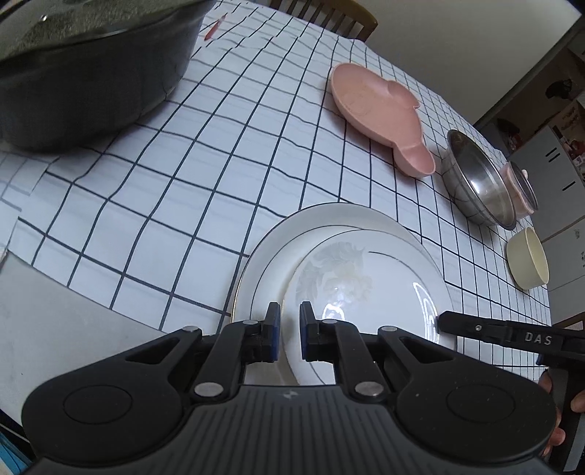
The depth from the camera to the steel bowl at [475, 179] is 0.405 m.
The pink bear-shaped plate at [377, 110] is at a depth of 0.375 m.
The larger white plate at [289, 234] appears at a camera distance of 0.184 m.
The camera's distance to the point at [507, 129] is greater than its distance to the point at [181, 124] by 1.782 m.
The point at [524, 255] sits 0.325 m from the camera.
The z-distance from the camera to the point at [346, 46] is 0.464 m.
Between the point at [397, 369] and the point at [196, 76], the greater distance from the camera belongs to the point at [196, 76].
